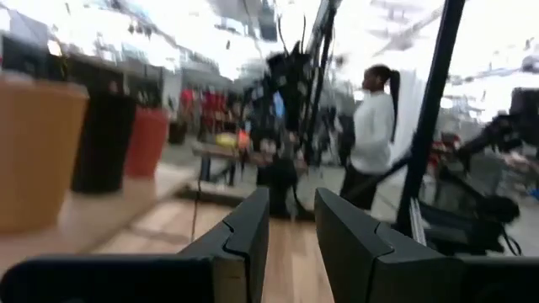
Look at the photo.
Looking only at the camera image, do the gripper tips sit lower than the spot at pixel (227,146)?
Yes
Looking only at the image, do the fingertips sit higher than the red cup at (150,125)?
No
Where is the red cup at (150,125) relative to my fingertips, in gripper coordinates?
Left 197mm, down 46mm and forward 310mm
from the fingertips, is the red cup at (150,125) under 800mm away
Yes
